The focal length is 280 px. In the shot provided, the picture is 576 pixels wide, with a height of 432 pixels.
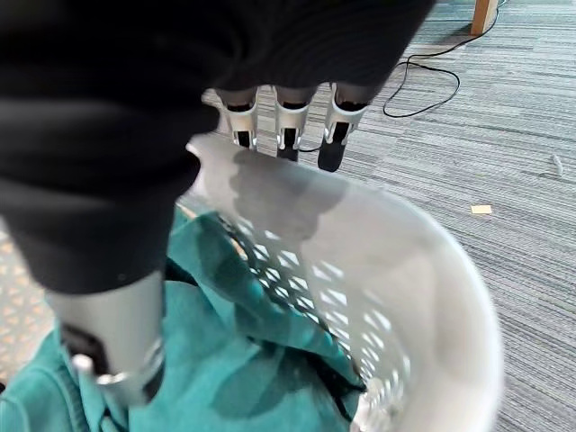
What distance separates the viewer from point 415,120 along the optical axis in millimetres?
987

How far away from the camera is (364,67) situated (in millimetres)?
77

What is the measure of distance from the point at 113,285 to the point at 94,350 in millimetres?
21

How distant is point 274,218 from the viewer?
0.373ft

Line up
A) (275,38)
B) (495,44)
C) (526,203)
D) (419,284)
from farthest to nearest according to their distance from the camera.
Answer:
(495,44), (526,203), (419,284), (275,38)

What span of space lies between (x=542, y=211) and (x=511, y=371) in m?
0.39

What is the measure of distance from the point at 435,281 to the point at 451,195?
0.80 meters

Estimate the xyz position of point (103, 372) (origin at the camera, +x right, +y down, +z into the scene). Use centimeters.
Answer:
(-4.7, 3.7, 7.5)

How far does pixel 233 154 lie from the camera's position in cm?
12.3

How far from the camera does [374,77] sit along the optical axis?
83mm

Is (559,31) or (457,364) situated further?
(559,31)

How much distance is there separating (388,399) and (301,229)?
0.10 m

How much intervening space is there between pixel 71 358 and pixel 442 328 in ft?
0.33

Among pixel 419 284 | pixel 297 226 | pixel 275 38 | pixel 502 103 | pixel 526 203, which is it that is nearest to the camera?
pixel 275 38

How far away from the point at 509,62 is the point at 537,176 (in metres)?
0.60

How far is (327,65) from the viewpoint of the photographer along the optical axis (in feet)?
0.24

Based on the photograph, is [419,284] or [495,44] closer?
[419,284]

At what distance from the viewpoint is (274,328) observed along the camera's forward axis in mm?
165

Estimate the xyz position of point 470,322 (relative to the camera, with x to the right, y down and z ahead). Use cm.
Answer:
(4.8, 2.3, 7.2)

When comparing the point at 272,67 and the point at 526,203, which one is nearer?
the point at 272,67

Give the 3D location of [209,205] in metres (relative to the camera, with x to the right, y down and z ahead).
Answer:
(-0.035, -0.013, 0.136)

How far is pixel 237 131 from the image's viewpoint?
158 millimetres

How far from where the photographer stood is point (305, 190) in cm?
10.5
